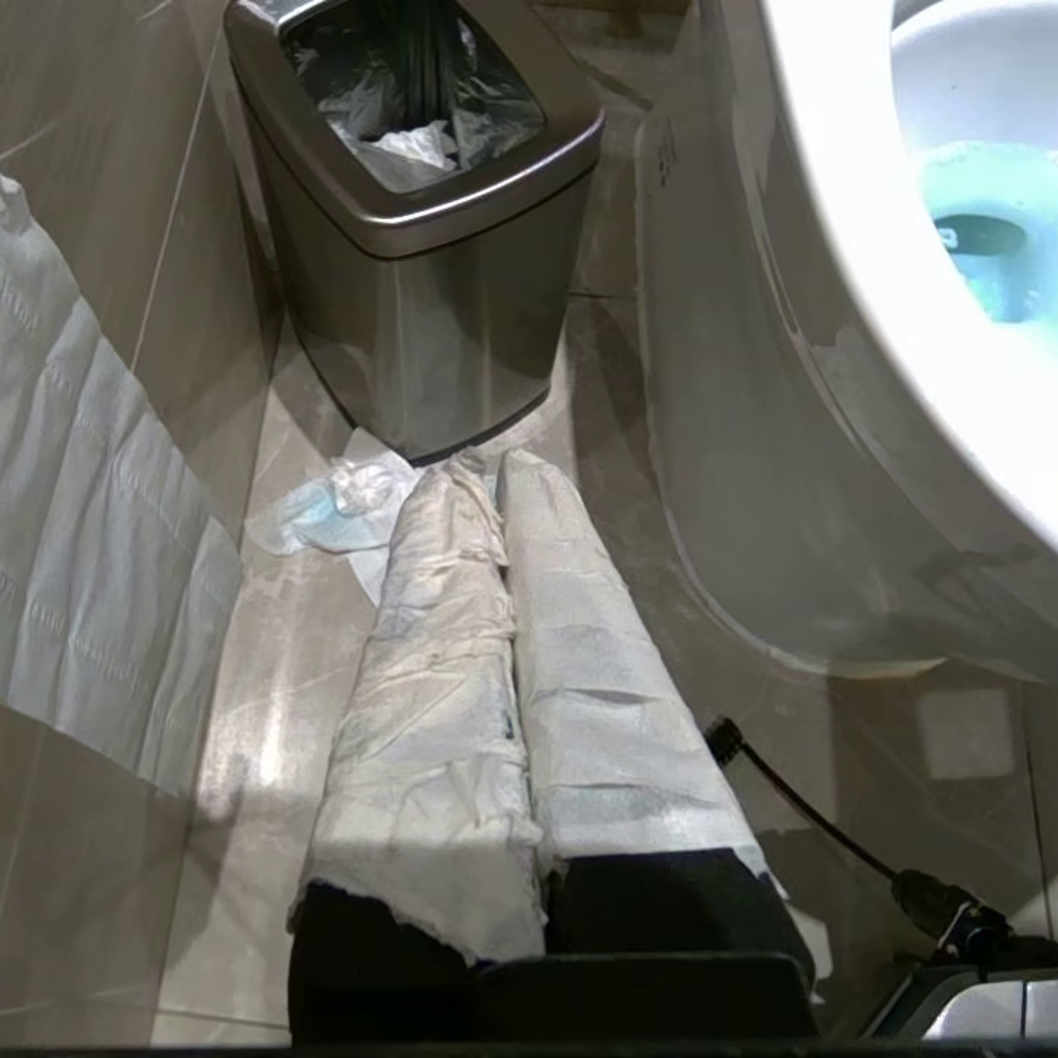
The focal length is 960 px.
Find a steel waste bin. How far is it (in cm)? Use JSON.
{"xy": [412, 293], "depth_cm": 62.5}
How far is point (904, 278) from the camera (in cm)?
38.5
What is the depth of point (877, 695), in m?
0.725
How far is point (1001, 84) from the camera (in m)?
0.555
